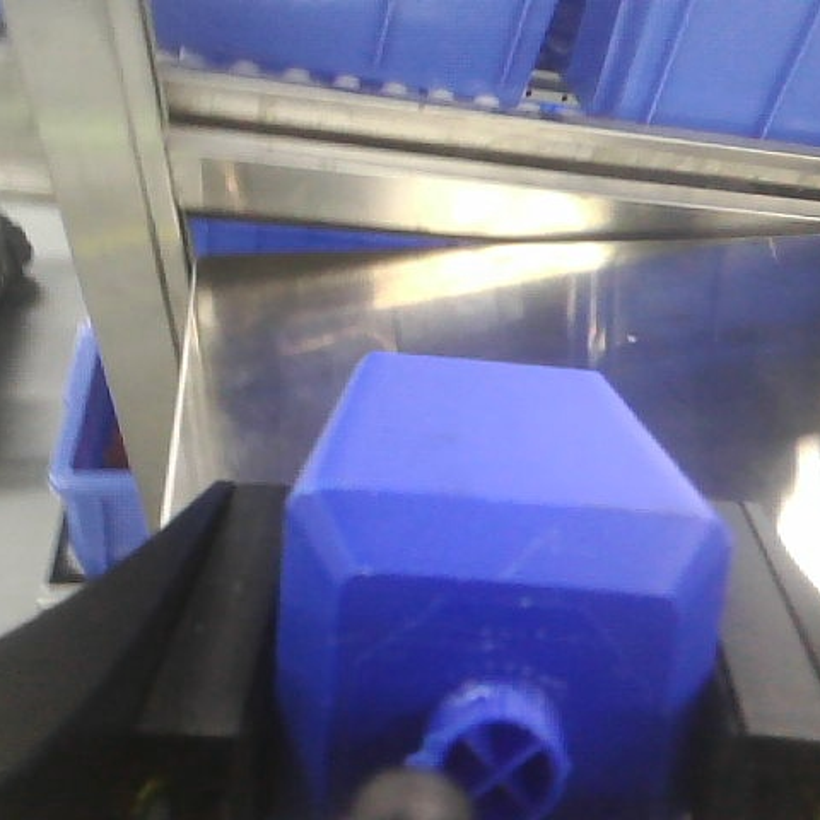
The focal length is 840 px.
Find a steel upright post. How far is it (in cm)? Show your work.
Pixel: (99, 257)
Edge pixels: (75, 266), (186, 238)
Apparent size = √((186 − 75)² + (266 − 238)²) = 114 px
Physical size ≈ 6.6 cm
Depth = focal length × physical size ÷ apparent size = 840 × 6.6 ÷ 114 = 48.6 cm
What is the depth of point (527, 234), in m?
0.57
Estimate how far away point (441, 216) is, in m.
0.55
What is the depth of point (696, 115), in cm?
61.9
